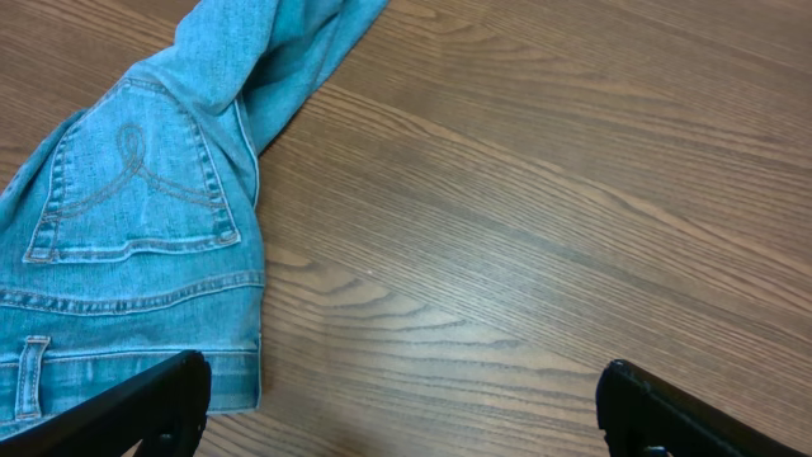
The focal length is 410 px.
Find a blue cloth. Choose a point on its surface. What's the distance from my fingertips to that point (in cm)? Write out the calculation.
Where the fingertips would meet: at (402, 375), depth ≈ 9.5 cm
Blue cloth: at (133, 259), depth ≈ 29.1 cm
Forward = object depth − fingertip depth = 29.1 − 9.5 = 19.6 cm
Right of the fingertips ≈ -19.4 cm
Down from the fingertips ≈ -1.2 cm
Straight-line distance = √(forward² + right² + down²) = √(19.6² + (-19.4)² + (-1.2)²) = 27.6 cm
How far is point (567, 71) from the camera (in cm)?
41.2
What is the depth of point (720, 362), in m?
0.344
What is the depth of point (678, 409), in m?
0.070
